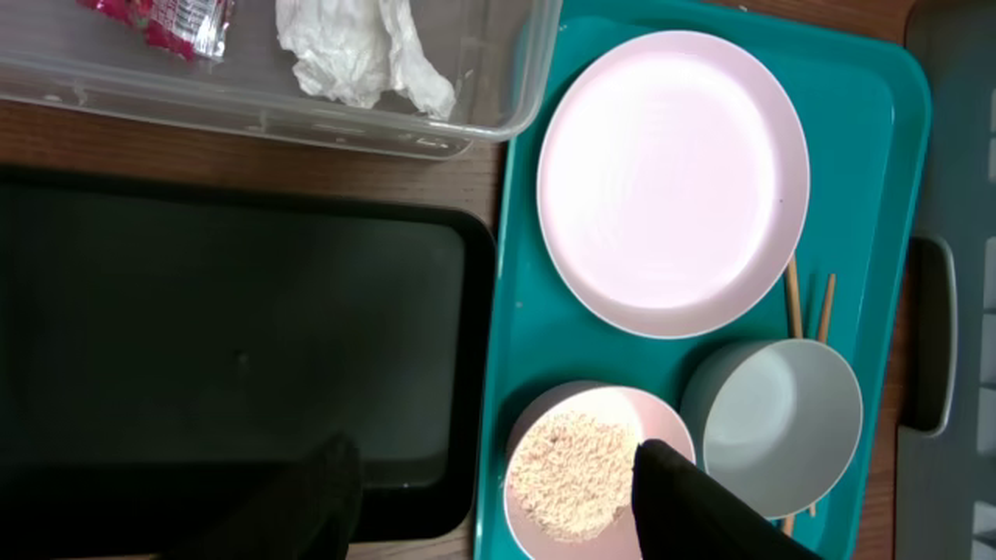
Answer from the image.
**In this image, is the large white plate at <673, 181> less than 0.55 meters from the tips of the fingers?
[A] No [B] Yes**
B

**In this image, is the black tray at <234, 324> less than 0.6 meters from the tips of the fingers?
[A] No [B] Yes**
B

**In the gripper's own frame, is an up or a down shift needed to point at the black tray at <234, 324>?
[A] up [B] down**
B

